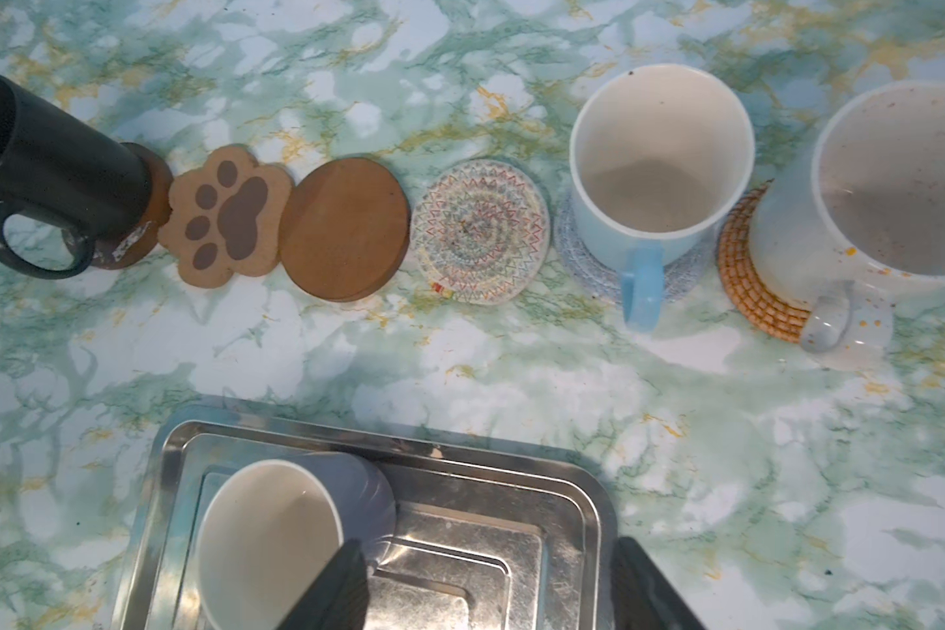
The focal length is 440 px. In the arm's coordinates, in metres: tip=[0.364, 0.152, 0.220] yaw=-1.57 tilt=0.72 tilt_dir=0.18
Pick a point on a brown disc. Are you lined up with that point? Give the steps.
Brown disc: at (127, 250)
Where the gripper would land if lowered straight down: (523, 474)
Offset right in the picture ≈ -0.342 m
Offset up in the picture ≈ 0.163 m
Picture right, in the arm's axes = (cos(yaw), sin(yaw)) = (cos(-1.57), sin(-1.57)) = (0.001, -1.000)
Picture up, in the arm's axes = (-sin(yaw), cos(yaw)) = (1.000, 0.001)
Move = offset right · picture right + offset up · picture up = -0.342 · (0.001, -1.000) + 0.163 · (1.000, 0.001) = (0.163, 0.342) m
New position = tip + move = (0.364, 0.152) + (0.163, 0.342) = (0.527, 0.494) m
Length of the move = √(0.163² + 0.342²) = 0.379 m
Lined up (within 0.02 m)? 0.379 ≥ 0.02, so no
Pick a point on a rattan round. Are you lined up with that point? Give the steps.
Rattan round: at (740, 270)
Where the gripper would land if lowered straight down: (523, 474)
Offset right in the picture ≈ 0.145 m
Offset up in the picture ≈ 0.124 m
Picture right, in the arm's axes = (cos(yaw), sin(yaw)) = (cos(-1.57), sin(-1.57)) = (0.001, -1.000)
Picture up, in the arm's axes = (-sin(yaw), cos(yaw)) = (1.000, 0.001)
Move = offset right · picture right + offset up · picture up = 0.145 · (0.001, -1.000) + 0.124 · (1.000, 0.001) = (0.124, -0.145) m
New position = tip + move = (0.364, 0.152) + (0.124, -0.145) = (0.488, 0.007) m
Length of the move = √(0.124² + (-0.145)²) = 0.191 m
Lined up (within 0.02 m)? 0.191 ≥ 0.02, so no
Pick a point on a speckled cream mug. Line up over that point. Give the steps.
Speckled cream mug: at (929, 182)
Where the gripper would land if lowered straight down: (523, 474)
Offset right in the picture ≈ 0.222 m
Offset up in the picture ≈ 0.149 m
Picture right, in the arm's axes = (cos(yaw), sin(yaw)) = (cos(-1.57), sin(-1.57)) = (0.001, -1.000)
Picture up, in the arm's axes = (-sin(yaw), cos(yaw)) = (1.000, 0.001)
Move = offset right · picture right + offset up · picture up = 0.222 · (0.001, -1.000) + 0.149 · (1.000, 0.001) = (0.149, -0.222) m
New position = tip + move = (0.364, 0.152) + (0.149, -0.222) = (0.513, -0.070) m
Length of the move = √(0.149² + (-0.222)²) = 0.267 m
Lined up before the move (within 0.02 m)? 0.267 ≥ 0.02, so no
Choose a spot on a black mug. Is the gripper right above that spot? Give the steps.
Black mug: at (29, 154)
Where the gripper would land if lowered straight down: (523, 474)
Offset right in the picture ≈ -0.331 m
Offset up in the picture ≈ 0.192 m
Picture right, in the arm's axes = (cos(yaw), sin(yaw)) = (cos(-1.57), sin(-1.57)) = (0.001, -1.000)
Picture up, in the arm's axes = (-sin(yaw), cos(yaw)) = (1.000, 0.001)
Move = offset right · picture right + offset up · picture up = -0.331 · (0.001, -1.000) + 0.192 · (1.000, 0.001) = (0.192, 0.331) m
New position = tip + move = (0.364, 0.152) + (0.192, 0.331) = (0.556, 0.483) m
Length of the move = √(0.192² + 0.331²) = 0.383 m
Lined up (within 0.02 m)? 0.383 ≥ 0.02, so no
